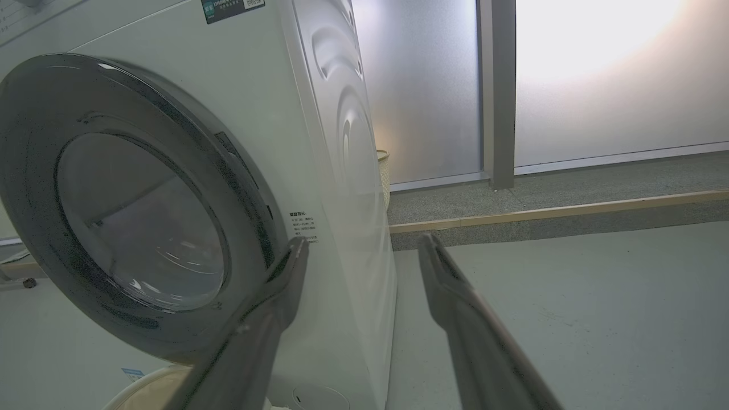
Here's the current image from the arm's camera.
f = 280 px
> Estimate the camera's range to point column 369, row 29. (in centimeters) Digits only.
118.3
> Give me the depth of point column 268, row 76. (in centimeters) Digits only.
32.1
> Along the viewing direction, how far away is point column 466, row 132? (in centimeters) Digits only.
130.7
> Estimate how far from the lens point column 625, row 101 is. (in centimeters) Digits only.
113.7
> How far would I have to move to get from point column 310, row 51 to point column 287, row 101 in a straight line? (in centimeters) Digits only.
7.5
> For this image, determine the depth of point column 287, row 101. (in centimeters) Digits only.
32.9
